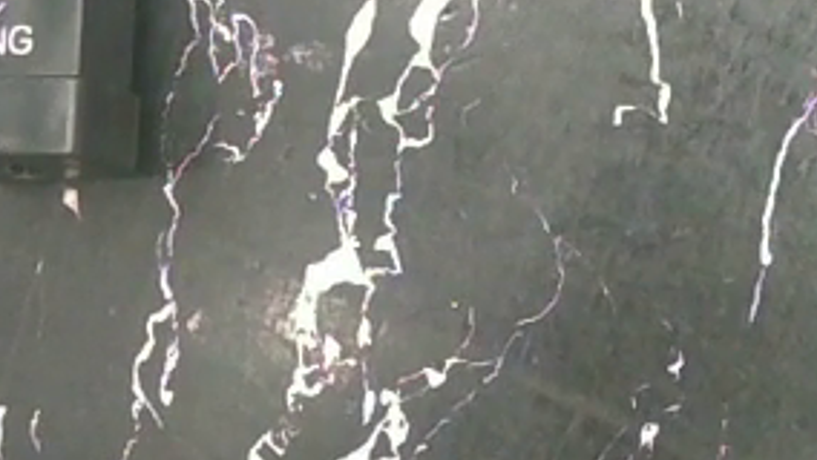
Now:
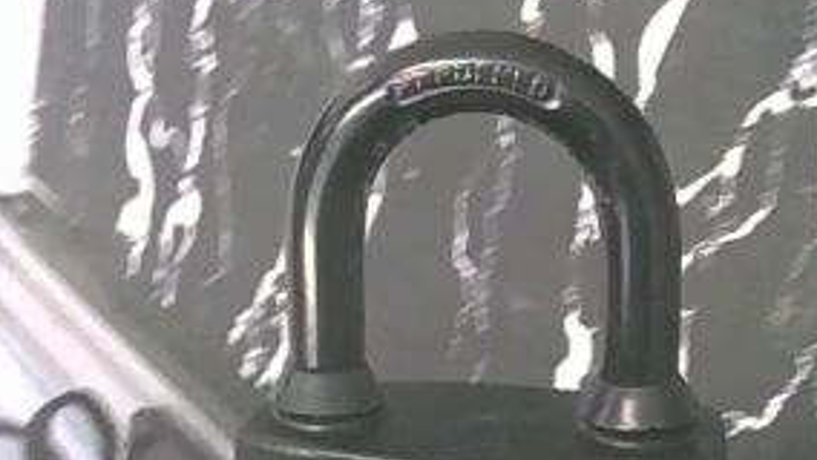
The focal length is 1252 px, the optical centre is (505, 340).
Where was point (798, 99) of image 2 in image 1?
out of view
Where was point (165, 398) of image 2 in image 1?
out of view
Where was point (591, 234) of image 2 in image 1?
out of view
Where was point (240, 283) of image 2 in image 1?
out of view
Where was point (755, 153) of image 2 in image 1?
out of view
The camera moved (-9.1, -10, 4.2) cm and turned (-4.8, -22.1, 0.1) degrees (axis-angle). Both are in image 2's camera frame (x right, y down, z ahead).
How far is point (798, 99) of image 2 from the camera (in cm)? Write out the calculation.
In image 1: out of view, so can't triangulate
Depth ≈ 28.6 cm
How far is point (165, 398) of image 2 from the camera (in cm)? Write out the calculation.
In image 1: out of view, so can't triangulate
Depth ≈ 52.8 cm
